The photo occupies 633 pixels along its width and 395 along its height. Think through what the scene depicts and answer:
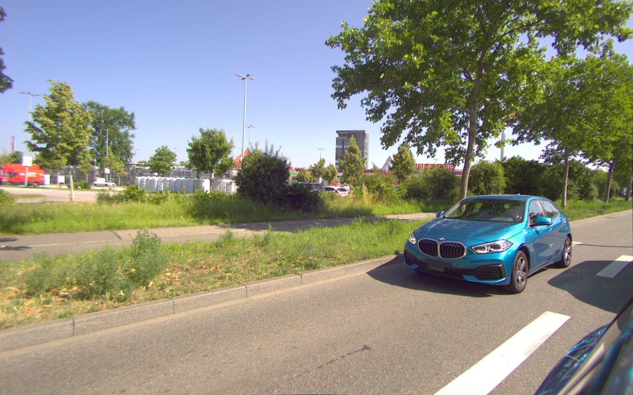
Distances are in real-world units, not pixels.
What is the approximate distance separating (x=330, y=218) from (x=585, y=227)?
36.6 ft

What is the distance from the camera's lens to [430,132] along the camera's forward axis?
1004 cm

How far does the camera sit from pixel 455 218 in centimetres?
601

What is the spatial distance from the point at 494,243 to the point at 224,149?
33.0 m

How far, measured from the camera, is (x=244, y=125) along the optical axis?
115 ft

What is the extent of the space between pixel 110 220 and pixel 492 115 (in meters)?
14.4

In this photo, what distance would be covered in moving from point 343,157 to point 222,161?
14.1 metres

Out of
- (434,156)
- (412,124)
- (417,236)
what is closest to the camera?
(417,236)

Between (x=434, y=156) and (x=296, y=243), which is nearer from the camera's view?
(x=296, y=243)

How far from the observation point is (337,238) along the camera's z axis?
24.4ft

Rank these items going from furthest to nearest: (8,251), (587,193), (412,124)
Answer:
(587,193) > (412,124) > (8,251)

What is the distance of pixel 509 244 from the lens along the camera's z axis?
4794 mm

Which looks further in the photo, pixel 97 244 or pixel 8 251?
pixel 97 244

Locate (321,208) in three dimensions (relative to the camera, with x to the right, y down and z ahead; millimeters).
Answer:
(496, 759, 17450)

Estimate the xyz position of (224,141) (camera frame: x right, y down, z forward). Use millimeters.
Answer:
(-9511, -5451, 35589)

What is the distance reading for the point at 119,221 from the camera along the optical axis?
10.9 m

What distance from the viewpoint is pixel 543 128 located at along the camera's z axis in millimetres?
22134

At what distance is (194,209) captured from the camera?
13.4m

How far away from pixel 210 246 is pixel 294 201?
32.0 ft

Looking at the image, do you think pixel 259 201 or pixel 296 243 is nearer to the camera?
pixel 296 243

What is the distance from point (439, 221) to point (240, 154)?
12.6 metres

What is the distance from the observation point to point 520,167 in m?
34.4

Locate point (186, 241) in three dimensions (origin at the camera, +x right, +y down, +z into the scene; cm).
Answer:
(-317, 114, 822)
